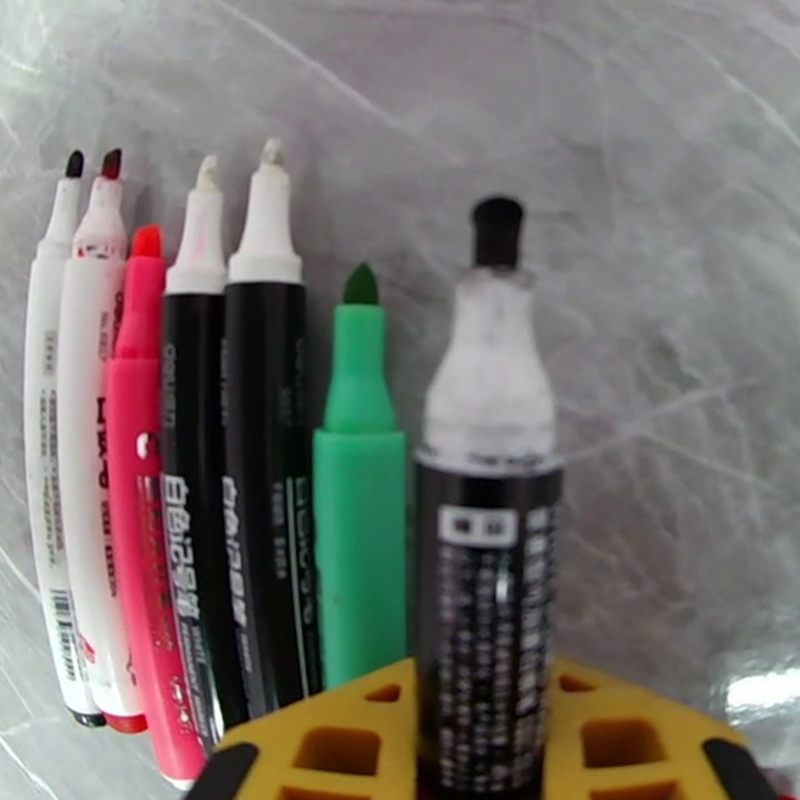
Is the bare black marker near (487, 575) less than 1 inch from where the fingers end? no
